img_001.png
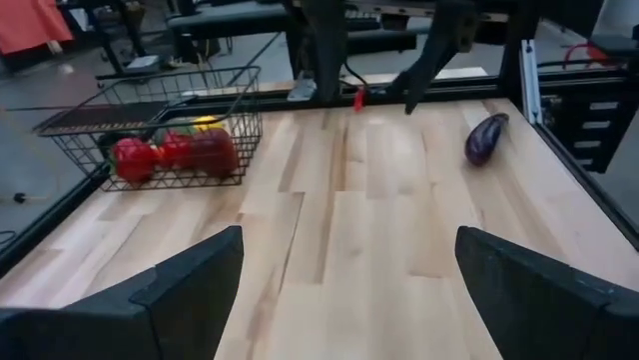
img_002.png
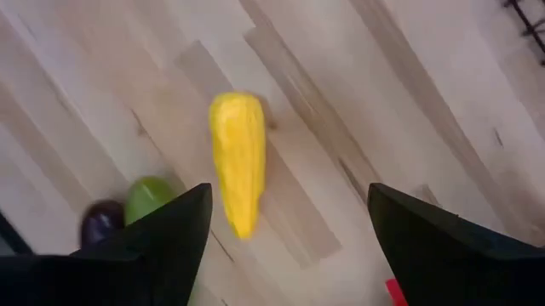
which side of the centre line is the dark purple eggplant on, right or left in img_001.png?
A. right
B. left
A
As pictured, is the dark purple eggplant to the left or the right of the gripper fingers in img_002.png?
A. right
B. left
B
